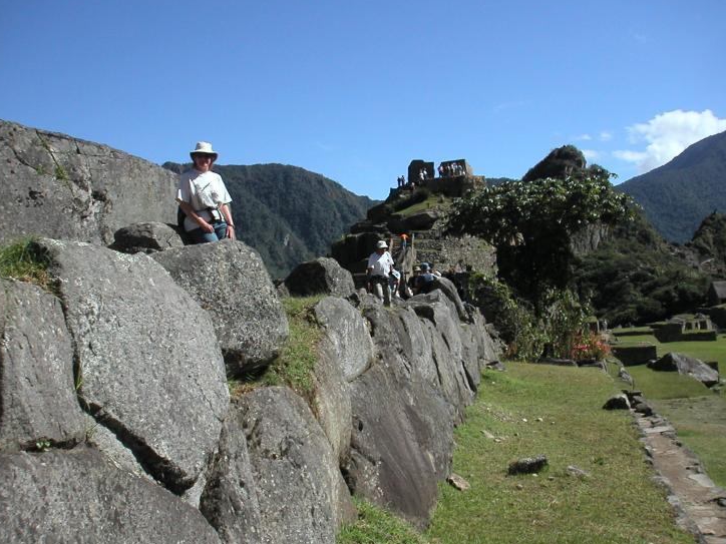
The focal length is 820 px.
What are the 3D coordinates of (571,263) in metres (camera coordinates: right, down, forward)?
(7.60, -0.29, 29.92)

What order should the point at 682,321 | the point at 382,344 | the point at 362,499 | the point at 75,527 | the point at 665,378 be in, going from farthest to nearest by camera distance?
the point at 682,321 → the point at 665,378 → the point at 382,344 → the point at 362,499 → the point at 75,527

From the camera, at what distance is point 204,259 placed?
4.58m

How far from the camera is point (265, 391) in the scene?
4686 mm

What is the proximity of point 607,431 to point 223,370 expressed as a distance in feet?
29.1

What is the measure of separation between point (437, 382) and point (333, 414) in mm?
4817

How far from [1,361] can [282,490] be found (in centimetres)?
201

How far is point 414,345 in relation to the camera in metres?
9.43

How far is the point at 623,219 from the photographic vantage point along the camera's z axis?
92.6 ft

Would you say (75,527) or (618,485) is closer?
(75,527)

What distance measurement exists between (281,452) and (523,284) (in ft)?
83.4

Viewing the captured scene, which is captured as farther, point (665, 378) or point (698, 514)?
point (665, 378)

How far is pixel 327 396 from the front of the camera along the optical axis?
5579mm

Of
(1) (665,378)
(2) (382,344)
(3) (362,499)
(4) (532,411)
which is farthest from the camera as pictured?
(1) (665,378)

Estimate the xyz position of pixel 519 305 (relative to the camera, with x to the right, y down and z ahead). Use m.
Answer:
(4.79, 1.01, 24.97)

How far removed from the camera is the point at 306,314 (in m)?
6.47

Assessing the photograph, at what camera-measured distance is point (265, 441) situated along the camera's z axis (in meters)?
4.40

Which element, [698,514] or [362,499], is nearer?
[362,499]

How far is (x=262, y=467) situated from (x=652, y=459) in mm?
7158

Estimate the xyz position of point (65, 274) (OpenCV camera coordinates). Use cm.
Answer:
(-115, 1, 316)

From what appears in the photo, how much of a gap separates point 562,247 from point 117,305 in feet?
87.2

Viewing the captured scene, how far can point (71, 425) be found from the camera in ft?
9.41

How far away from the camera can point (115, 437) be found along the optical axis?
3152mm
